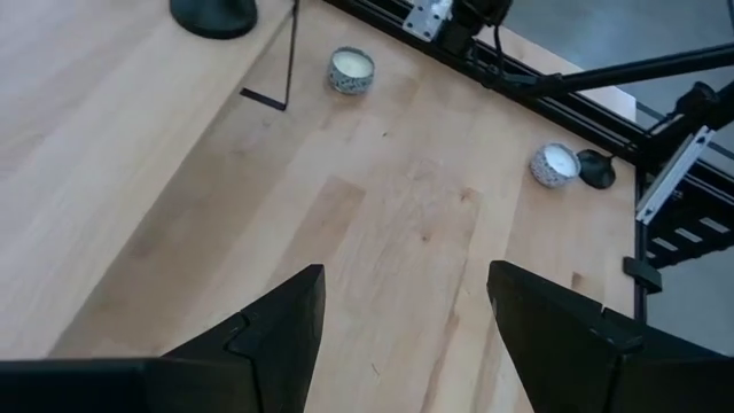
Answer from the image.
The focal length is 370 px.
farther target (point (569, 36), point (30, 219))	point (569, 36)
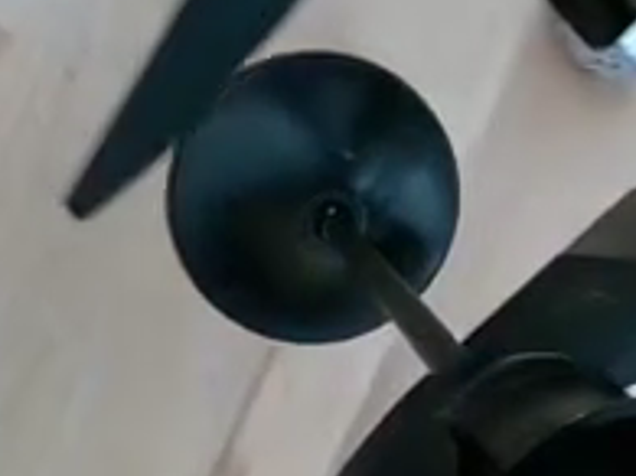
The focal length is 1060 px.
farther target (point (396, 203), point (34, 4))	point (34, 4)
